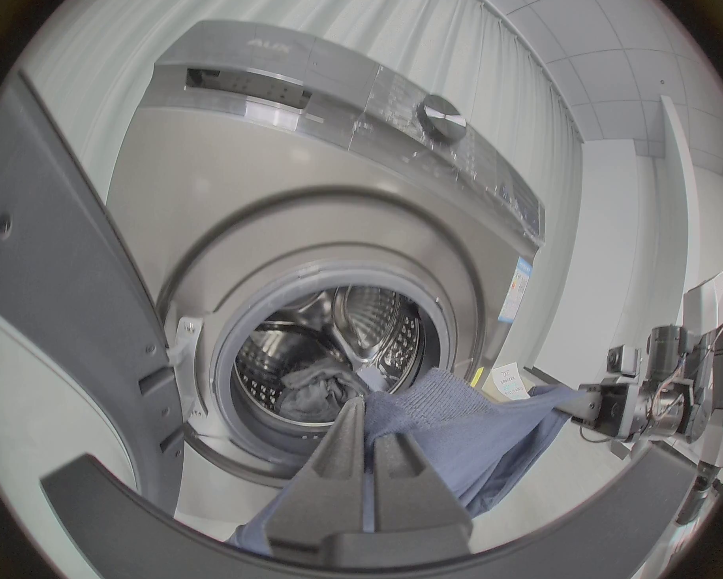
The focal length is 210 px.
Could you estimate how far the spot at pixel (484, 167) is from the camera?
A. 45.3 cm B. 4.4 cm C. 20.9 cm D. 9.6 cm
C

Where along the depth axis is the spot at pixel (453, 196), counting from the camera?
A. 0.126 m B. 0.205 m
B

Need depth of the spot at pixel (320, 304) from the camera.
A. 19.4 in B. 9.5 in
A

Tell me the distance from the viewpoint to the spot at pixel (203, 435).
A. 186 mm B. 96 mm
A

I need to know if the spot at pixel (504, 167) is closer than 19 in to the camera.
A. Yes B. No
A

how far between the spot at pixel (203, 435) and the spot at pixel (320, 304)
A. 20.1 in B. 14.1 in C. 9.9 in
B

